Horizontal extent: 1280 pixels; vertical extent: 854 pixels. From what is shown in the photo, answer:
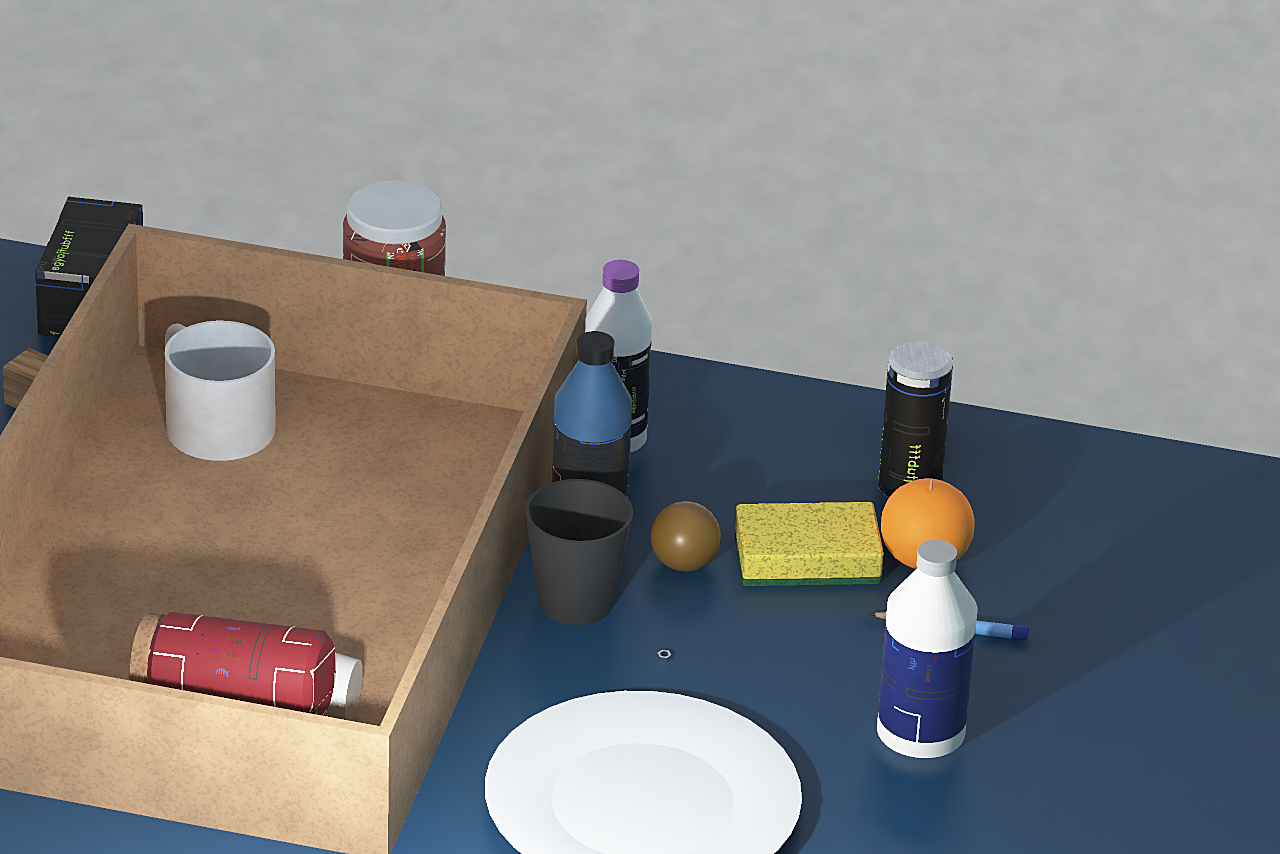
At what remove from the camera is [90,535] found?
3988 mm

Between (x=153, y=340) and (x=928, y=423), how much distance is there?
2.241ft

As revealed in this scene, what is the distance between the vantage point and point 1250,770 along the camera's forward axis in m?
3.803

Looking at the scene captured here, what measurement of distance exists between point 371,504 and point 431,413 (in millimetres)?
140

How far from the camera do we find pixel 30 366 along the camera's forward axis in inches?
162.19

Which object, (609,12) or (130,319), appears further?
(609,12)

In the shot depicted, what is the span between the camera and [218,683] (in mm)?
3690

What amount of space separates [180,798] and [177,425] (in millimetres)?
479

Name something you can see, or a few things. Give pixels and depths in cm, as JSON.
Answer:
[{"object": "jar", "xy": [235, 660], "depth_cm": 368.6}, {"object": "plate", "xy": [642, 779], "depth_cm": 376.0}]

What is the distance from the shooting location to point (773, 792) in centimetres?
374.1

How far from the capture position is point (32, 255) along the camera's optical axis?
4.324 m

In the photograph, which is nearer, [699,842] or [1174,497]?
[699,842]

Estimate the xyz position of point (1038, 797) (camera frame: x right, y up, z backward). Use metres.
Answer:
(0.306, -0.284, -3.767)

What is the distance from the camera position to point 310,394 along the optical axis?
163.87 inches

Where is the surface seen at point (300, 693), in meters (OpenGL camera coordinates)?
(-0.254, -0.200, -3.676)

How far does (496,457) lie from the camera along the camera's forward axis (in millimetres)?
4098

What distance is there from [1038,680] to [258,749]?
647 millimetres

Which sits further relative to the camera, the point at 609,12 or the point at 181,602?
the point at 609,12
